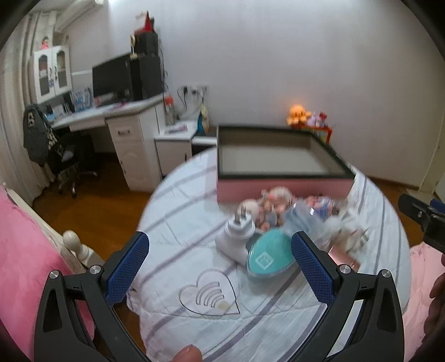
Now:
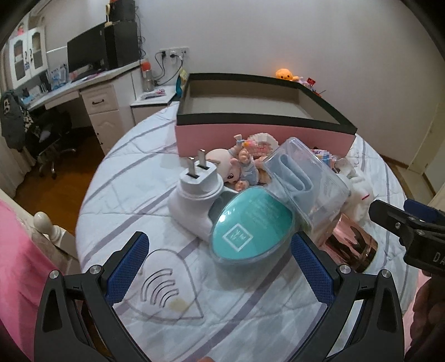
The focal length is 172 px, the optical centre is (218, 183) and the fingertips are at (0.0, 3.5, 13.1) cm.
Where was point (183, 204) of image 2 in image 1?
[229, 241]
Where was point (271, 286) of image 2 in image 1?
[284, 292]
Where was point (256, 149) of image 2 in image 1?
[276, 200]
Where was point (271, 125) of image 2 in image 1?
[287, 179]
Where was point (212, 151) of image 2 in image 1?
[245, 203]
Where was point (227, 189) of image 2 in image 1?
[257, 230]
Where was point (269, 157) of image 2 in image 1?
[285, 212]
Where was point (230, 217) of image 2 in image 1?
[259, 248]
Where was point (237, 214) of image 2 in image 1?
[264, 246]
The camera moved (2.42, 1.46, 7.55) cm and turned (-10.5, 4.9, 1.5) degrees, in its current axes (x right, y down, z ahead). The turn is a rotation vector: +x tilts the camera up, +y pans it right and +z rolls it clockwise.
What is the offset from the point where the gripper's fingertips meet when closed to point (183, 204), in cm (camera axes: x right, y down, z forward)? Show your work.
Match in image 1: (229, 241)
Lens distortion: small
Corrected for the turn = (229, 241) rotated by (10.5, -4.9, -1.5) degrees = (215, 207)
Parallax in x = 215 − 183 = 32 px
Pixels from centre = 215 − 218 = -3 px
Depth = (focal length × move right − pixels from centre × move ahead) ÷ parallax = (172 × 2.42 − (-3) × 7.55) ÷ 32 = (416.24 − (-22.65)) ÷ 32 = 438.89 ÷ 32 = 13.7 cm
Right of the camera = (x − centre x) × depth ÷ focal length = (183 − 218) × 13.7 ÷ 172 = -2.8 cm
Down from the camera = (y − centre y) × depth ÷ focal length = (204 − 183) × 13.7 ÷ 172 = 1.7 cm
Offset = (right, down, depth) − fingertips = (-2.8, 1.7, 13.7) − (0.0, 3.5, 13.1) = (-2.8, -1.8, 0.6) cm
Would closing now pinch that exact spot? maybe
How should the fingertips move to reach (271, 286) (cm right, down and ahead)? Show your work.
Match in image 1: (284, 292)
Lens distortion: too large to triangulate
Estimated depth ≈ 11.4 cm
Right of the camera ≈ 4.2 cm
Down from the camera ≈ 8.2 cm
Offset = (right, down, depth) − fingertips = (4.2, 8.2, 11.4) − (0.0, 3.5, 13.1) = (4.2, 4.7, -1.7) cm
Would closing now pinch that exact spot? no
